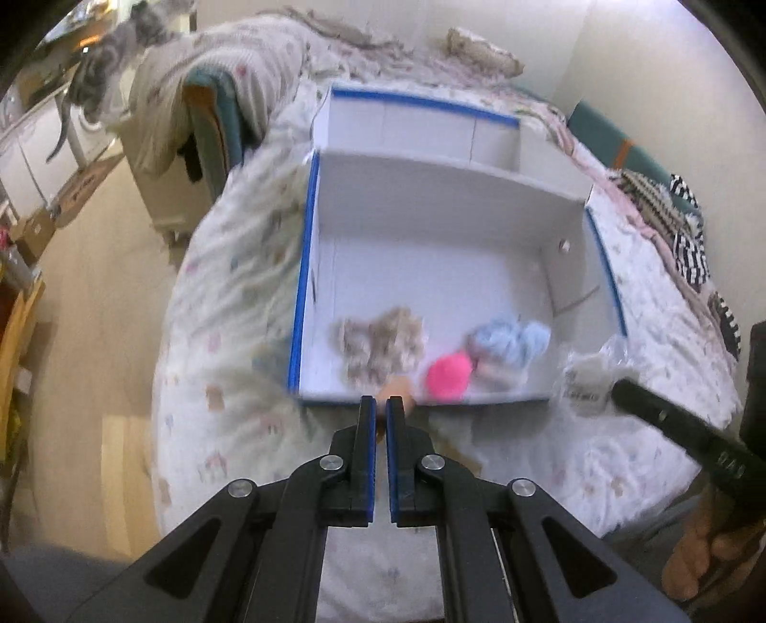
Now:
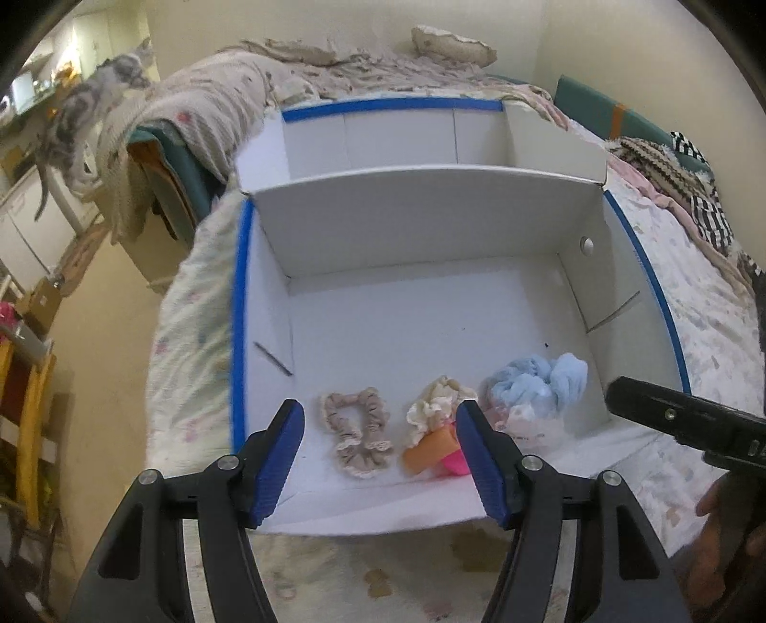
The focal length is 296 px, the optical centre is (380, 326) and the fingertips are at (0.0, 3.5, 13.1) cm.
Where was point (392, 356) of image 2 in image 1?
[399, 300]
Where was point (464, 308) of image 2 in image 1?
[459, 275]
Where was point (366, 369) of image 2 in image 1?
[378, 306]
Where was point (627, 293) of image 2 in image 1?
[589, 288]
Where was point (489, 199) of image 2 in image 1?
[493, 195]
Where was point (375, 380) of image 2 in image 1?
[383, 316]
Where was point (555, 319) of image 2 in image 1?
[530, 298]
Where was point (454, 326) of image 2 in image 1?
[450, 287]
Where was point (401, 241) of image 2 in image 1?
[419, 214]
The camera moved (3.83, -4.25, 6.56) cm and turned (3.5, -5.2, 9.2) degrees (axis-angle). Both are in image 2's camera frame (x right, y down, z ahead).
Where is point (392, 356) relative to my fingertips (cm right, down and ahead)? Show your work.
Match in image 1: (399, 300)
Lens distortion: small
With the camera's turn undone = (399, 300) rotated by (-3.5, 5.2, -9.2) degrees = (423, 313)
Disparity in y = 313 − 356 = -43 px
Pixels from centre = 313 − 326 = -13 px
Depth = (focal length × move down − pixels from centre × move ahead) / disparity = (296 × (-4.25) − (-13) × 6.56) / (-43) = (-1258 − (-85.28)) / (-43) = -1172.72 / (-43) = 27.3 cm
Right of the camera = (x − centre x) × depth / focal length = (392 − 380) × 27.3 / 296 = 1.1 cm
Down from the camera = (y − centre y) × depth / focal length = (356 − 326) × 27.3 / 296 = 2.8 cm
From the fingertips = (right, down, depth) − fingertips = (1.1, 2.8, 27.3) − (0.0, 3.5, 13.1) = (1.1, -0.7, 14.2) cm
Would closing now pinch that exact spot? no
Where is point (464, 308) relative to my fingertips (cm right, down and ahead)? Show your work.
Match in image 1: (459, 275)
Lens distortion: too large to triangulate
Estimated depth ≈ 29.0 cm
Right of the camera ≈ 8.5 cm
Down from the camera ≈ -1.8 cm
From the fingertips = (right, down, depth) − fingertips = (8.5, -1.8, 29.0) − (0.0, 3.5, 13.1) = (8.5, -5.3, 15.9) cm
Would closing now pinch that exact spot? no
